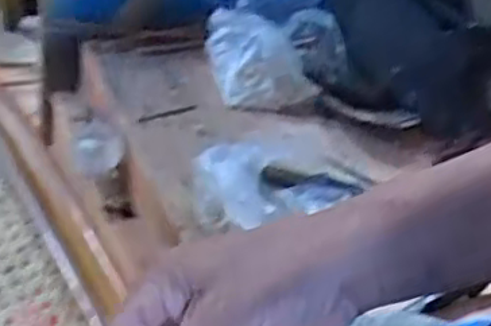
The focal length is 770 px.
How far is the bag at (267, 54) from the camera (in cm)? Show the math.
Endpoints: (208, 61), (347, 61)
Physical span ≈ 14.9 cm
Apparent span = 347 - 208 = 139 px
Depth = focal length * physical span / apparent span = 770 * 14.9 / 139 = 82.5 cm
